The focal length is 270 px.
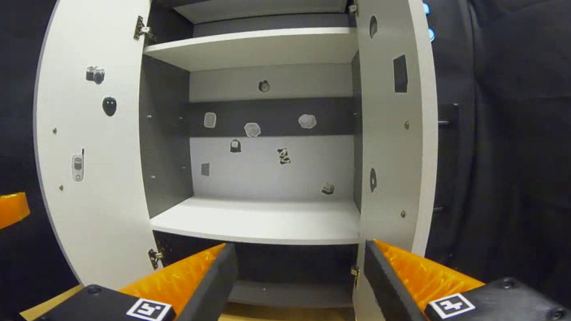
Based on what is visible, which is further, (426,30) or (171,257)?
(171,257)

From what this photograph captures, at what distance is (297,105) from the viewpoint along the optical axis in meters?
0.733

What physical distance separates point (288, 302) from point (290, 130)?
0.530 metres

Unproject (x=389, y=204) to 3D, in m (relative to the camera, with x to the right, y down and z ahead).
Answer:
(0.118, 0.060, 0.279)

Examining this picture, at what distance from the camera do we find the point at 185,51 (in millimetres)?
546

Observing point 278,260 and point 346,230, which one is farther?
point 278,260

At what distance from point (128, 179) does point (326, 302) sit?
54.8 cm

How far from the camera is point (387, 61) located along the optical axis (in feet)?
0.865

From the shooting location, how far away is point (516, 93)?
68.7 centimetres

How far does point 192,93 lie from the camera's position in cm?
76.6

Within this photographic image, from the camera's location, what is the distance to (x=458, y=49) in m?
0.786

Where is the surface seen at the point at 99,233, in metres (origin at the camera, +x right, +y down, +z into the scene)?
(-0.354, 0.172, 0.386)

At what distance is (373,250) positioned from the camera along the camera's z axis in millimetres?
143

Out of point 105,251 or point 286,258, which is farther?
point 286,258

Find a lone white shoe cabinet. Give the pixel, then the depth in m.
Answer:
(255,221), 0.607 m

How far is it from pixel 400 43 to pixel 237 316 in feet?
2.536

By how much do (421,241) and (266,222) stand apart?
452 mm

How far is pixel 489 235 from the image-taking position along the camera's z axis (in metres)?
0.836
